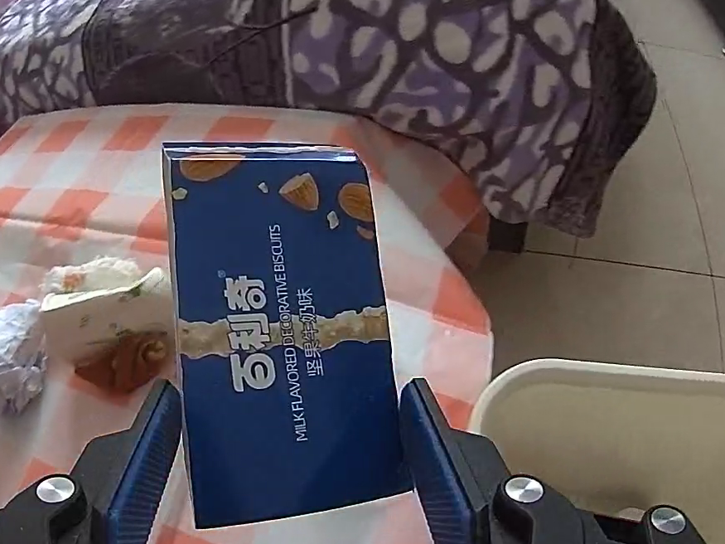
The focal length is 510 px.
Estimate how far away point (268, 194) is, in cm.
12.0
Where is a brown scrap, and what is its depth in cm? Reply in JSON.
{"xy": [123, 363], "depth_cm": 29.7}
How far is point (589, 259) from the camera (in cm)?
57.0
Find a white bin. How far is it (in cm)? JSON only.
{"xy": [708, 413], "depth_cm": 22.5}
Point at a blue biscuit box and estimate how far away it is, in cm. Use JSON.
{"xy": [284, 329], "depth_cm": 11.2}
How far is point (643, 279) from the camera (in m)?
0.53
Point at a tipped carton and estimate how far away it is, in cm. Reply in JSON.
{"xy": [107, 309], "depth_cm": 27.2}
